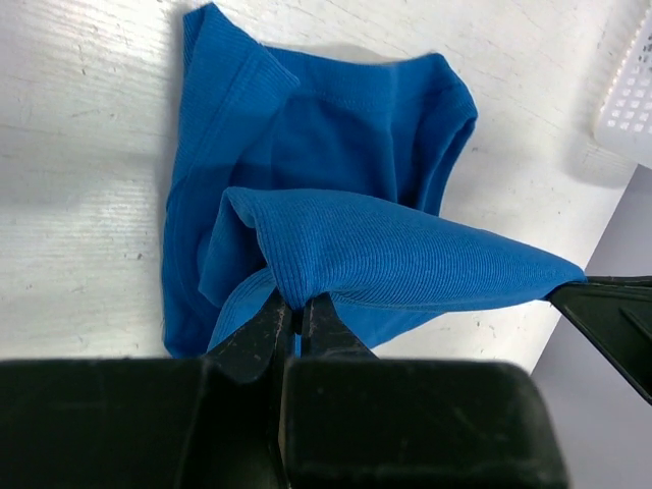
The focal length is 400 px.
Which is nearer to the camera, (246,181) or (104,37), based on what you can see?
(104,37)

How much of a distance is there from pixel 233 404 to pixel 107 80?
16.6 cm

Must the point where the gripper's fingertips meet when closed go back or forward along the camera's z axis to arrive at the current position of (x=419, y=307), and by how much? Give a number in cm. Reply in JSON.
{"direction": "forward", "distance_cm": 1.9}

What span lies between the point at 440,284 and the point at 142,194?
14.3 centimetres

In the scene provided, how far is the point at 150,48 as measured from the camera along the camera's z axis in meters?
0.17

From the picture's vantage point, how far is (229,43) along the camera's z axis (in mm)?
169

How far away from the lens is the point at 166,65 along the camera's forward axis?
175 mm

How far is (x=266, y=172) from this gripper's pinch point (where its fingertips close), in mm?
92

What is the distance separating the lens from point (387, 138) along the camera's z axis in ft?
0.81

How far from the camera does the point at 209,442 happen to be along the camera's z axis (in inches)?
1.87

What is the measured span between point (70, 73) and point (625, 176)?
66.7 centimetres

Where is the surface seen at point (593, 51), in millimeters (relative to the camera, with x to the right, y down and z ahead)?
(260, -186, 374)

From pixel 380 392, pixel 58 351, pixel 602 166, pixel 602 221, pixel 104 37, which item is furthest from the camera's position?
pixel 602 221

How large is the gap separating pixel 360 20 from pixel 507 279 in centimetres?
15.9

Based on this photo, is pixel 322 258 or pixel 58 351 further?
pixel 58 351

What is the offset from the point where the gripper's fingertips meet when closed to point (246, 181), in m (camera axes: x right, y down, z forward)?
(-0.033, -0.052, 0.061)

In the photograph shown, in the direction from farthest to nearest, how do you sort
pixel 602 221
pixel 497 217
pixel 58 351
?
pixel 602 221 → pixel 497 217 → pixel 58 351

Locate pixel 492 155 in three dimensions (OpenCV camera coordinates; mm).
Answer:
(153, -82, 349)

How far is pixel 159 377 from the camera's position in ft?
0.11

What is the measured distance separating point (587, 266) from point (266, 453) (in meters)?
0.74

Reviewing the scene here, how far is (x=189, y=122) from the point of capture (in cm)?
17.6

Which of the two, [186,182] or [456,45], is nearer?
[186,182]

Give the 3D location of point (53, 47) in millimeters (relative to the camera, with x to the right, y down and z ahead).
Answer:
(-101, -76, 150)

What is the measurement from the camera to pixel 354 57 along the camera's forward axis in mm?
228

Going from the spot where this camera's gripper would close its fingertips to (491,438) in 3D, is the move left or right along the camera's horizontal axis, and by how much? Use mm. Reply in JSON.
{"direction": "right", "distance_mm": 18}

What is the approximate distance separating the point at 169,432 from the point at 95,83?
0.17 metres

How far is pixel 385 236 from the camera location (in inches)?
5.85
